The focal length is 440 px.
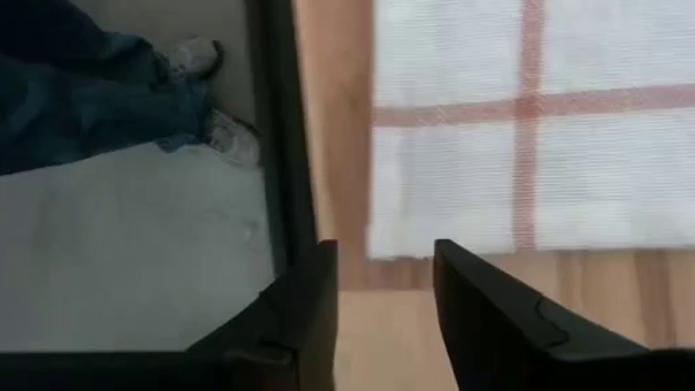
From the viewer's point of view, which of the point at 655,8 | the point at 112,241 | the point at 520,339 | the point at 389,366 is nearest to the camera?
the point at 520,339

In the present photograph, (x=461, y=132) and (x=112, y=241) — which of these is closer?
(x=461, y=132)

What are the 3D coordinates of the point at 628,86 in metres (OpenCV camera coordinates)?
(0.088, -0.034, 0.134)

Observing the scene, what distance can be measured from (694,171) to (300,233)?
133mm

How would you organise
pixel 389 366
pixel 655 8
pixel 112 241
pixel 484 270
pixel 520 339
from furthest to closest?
pixel 112 241, pixel 389 366, pixel 655 8, pixel 484 270, pixel 520 339

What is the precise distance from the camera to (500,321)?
2.73 inches

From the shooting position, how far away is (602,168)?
0.138m

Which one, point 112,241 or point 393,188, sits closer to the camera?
point 393,188

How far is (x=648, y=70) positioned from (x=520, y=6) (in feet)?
0.144

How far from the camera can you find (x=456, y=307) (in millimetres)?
88

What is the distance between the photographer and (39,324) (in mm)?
1014

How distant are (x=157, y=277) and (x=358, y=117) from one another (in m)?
0.867

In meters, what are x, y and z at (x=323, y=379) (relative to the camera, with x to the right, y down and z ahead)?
(-0.004, 0.033, 0.079)

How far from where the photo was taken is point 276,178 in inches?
6.79

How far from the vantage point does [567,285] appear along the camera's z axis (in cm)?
14.5

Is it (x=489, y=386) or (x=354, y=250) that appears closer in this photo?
(x=489, y=386)

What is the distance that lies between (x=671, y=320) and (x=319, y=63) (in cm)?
14.6

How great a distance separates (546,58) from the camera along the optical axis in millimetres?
140

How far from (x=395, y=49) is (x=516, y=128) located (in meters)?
0.050

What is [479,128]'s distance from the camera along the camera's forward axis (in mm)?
148

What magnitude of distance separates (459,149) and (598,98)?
0.151 ft

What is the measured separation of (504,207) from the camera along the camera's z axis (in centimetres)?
14.8

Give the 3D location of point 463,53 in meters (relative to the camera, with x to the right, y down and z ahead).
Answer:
(0.040, -0.049, 0.147)
